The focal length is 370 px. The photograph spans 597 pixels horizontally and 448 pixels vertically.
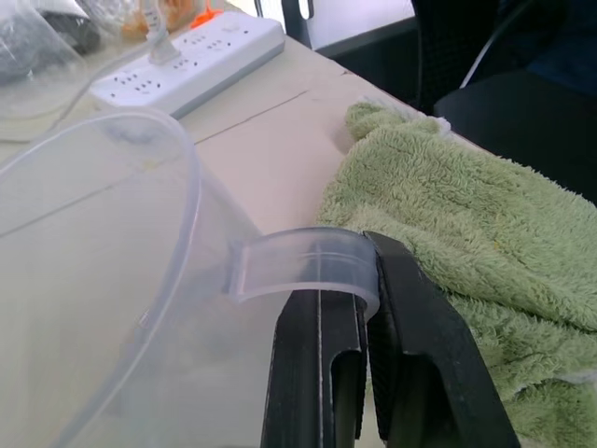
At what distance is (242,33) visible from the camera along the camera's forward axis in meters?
0.35

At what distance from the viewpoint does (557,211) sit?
142 mm

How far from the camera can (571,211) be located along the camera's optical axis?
144 mm

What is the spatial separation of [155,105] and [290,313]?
27.7 cm

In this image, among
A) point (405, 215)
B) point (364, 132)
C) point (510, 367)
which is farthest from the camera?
point (364, 132)

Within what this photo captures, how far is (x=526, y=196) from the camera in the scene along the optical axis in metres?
0.14

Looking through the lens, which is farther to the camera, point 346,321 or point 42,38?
point 42,38

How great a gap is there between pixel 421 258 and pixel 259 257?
0.223ft

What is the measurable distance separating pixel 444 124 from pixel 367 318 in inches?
6.19

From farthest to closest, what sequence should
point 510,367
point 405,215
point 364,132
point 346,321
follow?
point 364,132
point 405,215
point 510,367
point 346,321

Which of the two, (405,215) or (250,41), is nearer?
(405,215)

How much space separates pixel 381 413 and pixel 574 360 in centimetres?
7.1

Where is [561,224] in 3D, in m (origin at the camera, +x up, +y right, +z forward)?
(-0.001, 0.101, 0.138)

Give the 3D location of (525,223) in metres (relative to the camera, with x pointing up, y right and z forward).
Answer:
(0.000, 0.086, 0.135)

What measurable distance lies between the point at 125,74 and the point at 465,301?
1.056 ft

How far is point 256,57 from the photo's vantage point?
13.33 inches

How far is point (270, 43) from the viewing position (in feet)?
1.14

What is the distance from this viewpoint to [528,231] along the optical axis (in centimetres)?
13.3

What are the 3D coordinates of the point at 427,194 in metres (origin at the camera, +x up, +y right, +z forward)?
(0.012, 0.055, 0.150)

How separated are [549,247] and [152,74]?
1.026ft

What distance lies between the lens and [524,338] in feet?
0.34

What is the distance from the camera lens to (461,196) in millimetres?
148

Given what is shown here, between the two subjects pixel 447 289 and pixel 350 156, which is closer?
pixel 447 289
